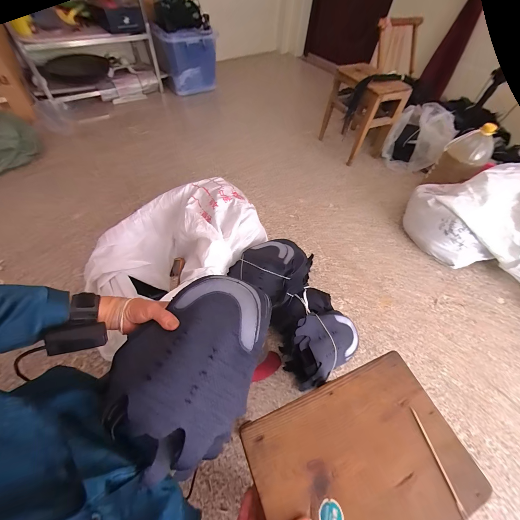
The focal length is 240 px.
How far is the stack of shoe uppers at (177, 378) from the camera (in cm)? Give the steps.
Edge pixels: (214, 275), (152, 483)
Actual span ≈ 33.3 cm
Apparent span = √((214 − 152)² + (483 − 275)²) = 217 px
Distance = focal length × actual span / apparent span = 240 × 33.3 / 217 = 36.8 cm
